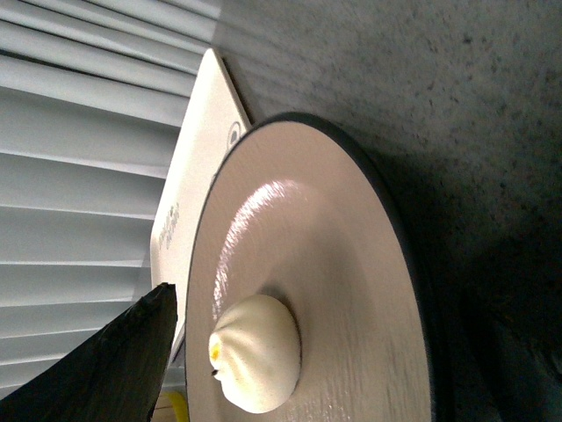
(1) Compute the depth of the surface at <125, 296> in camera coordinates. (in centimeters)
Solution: Approximately 89.9 centimeters
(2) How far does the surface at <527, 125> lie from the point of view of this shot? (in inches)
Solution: Approximately 4.4 inches
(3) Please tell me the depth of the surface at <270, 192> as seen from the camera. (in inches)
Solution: Approximately 8.1 inches
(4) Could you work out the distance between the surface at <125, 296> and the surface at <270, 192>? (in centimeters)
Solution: Approximately 83.1 centimeters
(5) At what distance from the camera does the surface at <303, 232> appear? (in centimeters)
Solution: Approximately 19.2 centimeters
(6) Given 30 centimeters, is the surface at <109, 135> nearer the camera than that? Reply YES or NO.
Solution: NO
